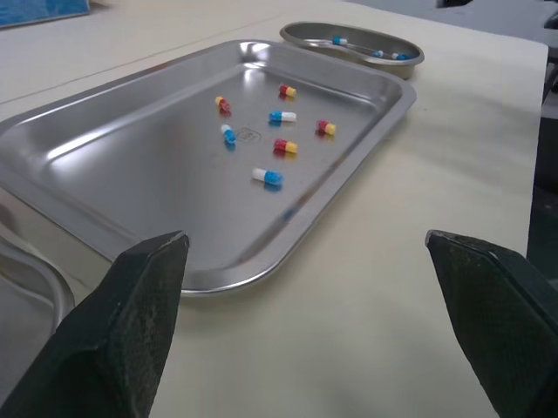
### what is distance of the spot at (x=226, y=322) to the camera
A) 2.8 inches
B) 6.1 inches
B) 6.1 inches

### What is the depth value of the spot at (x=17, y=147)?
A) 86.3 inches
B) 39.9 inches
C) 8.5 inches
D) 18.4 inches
C) 8.5 inches

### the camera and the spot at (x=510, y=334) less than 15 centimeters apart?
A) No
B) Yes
B) Yes

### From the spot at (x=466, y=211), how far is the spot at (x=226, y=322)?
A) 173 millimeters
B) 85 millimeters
A) 173 millimeters

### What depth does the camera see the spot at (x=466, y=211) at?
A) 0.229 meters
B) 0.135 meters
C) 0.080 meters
A) 0.229 meters

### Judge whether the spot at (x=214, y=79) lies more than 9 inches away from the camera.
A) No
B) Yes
B) Yes

